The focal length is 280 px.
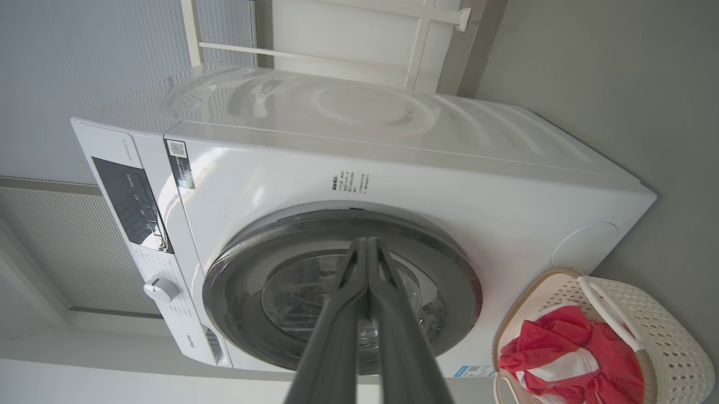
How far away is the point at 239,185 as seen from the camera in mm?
373

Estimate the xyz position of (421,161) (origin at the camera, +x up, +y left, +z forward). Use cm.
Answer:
(5.2, -8.5, 37.1)

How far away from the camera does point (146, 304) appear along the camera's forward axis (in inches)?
68.23

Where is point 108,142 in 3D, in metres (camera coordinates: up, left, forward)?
(0.075, 0.324, 0.347)

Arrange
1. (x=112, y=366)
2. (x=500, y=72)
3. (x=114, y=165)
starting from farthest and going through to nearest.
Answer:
1. (x=112, y=366)
2. (x=500, y=72)
3. (x=114, y=165)

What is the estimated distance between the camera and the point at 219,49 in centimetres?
99.6

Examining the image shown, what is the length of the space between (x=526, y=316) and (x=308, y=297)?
414mm

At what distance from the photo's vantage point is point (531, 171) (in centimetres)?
38.6

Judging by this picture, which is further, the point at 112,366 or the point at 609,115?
the point at 112,366

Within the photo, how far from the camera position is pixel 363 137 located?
0.410 m

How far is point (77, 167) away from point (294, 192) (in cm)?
149.8

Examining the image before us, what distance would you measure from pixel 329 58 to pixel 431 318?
0.985m

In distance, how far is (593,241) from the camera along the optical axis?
430 mm

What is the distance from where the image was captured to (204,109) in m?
0.425

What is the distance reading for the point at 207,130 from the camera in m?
0.367

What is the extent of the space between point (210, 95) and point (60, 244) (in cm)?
173.3

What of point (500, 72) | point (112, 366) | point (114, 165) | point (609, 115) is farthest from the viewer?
point (112, 366)

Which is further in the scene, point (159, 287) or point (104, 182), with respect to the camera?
point (159, 287)

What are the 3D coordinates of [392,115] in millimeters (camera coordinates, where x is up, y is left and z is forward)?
(158, -65, 512)

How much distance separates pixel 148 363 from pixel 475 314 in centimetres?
198.4

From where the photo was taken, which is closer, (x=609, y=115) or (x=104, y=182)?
(x=104, y=182)

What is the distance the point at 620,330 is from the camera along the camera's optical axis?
30.6 centimetres

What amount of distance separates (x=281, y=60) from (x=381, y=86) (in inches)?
23.12
